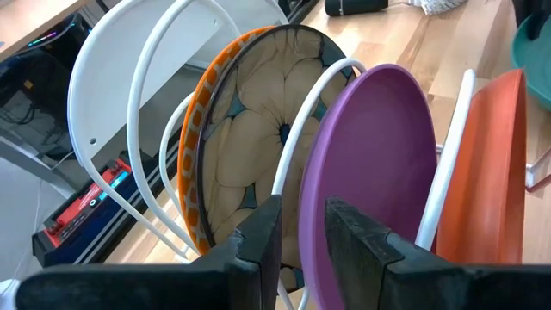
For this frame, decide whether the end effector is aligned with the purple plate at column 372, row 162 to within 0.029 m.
No
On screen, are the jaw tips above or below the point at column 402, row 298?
The jaw tips appear above the point at column 402, row 298 in the 2D image.
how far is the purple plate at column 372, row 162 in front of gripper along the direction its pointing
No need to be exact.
The purple plate at column 372, row 162 is 11 cm ahead.
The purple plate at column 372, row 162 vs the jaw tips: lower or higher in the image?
The purple plate at column 372, row 162 is higher in the image.
